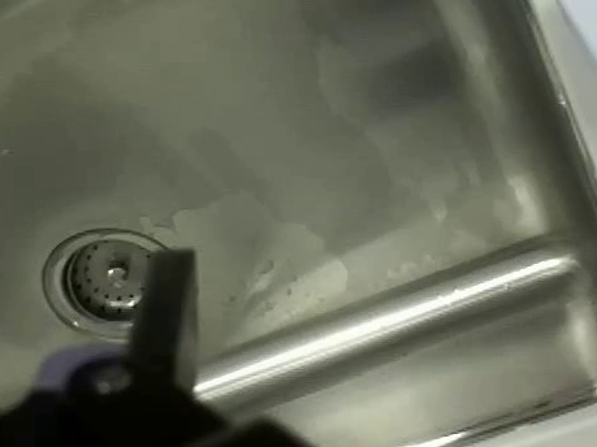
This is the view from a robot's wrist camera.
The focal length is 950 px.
Distance from the sink near x=238, y=47 to the spot at x=139, y=237? In millimeters, please. roughly 178 millimetres
Can you tell me which is farther away, the spot at x=315, y=237 or the sink near x=238, y=47? The spot at x=315, y=237 is the farther one.
distance from camera to the spot at x=513, y=394? In millimeters, please. About 698 millimetres from the camera.
Estimate the distance between the camera and the spot at x=353, y=29. In millimeters, please. The spot at x=353, y=29 sits about 616 millimetres away.
